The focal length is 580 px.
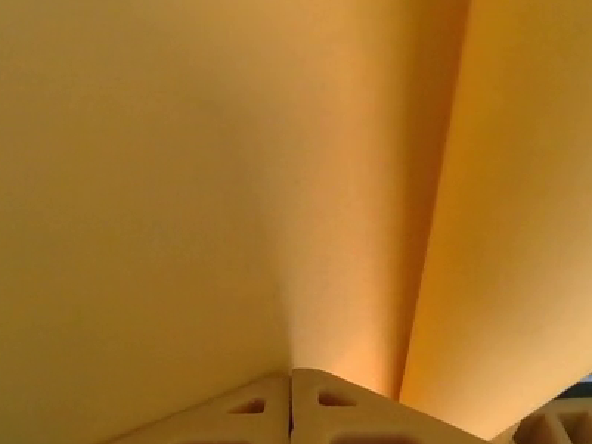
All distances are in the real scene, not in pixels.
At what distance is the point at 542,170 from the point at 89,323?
0.064m

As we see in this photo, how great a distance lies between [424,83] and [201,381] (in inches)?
2.16

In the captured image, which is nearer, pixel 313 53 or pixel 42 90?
pixel 42 90

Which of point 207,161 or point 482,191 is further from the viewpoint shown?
point 482,191

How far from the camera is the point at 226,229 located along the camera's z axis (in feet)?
0.241

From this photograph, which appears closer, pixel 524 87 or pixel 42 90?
pixel 42 90

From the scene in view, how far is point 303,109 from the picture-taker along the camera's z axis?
0.074 metres

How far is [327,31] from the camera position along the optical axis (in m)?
0.072

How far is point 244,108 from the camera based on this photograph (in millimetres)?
68

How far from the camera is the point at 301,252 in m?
0.085

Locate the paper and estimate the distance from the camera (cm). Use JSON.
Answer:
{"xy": [197, 98], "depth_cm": 6.3}

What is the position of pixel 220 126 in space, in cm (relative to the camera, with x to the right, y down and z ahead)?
(-0.9, -1.1, 6.7)

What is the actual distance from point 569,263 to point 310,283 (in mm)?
39

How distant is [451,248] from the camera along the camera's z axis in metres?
0.094

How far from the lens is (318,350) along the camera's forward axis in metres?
0.097

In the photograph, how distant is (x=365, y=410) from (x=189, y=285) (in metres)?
0.028

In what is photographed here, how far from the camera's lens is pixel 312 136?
77mm

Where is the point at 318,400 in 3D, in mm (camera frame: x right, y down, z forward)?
(3, 25, 82)
